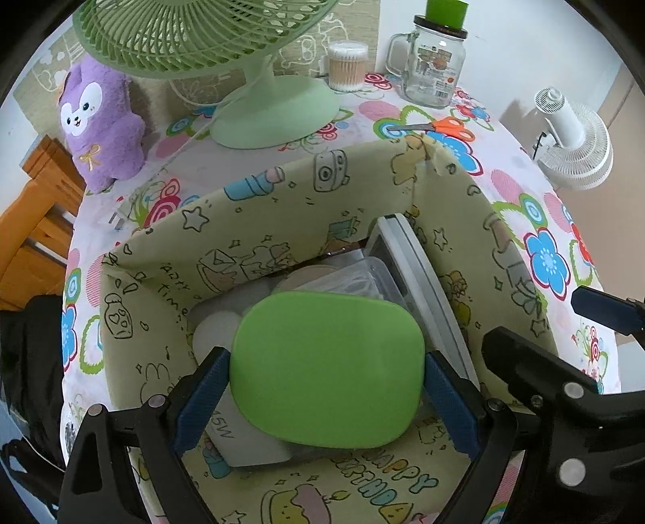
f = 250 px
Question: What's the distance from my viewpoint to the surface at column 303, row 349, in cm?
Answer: 10.8

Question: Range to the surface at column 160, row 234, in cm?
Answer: 10.0

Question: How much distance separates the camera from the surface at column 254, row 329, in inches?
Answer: 4.4

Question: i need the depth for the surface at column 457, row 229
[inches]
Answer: 4.7

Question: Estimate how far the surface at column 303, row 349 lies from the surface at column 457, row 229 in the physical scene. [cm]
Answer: 10.0

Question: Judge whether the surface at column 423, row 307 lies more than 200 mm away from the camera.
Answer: no

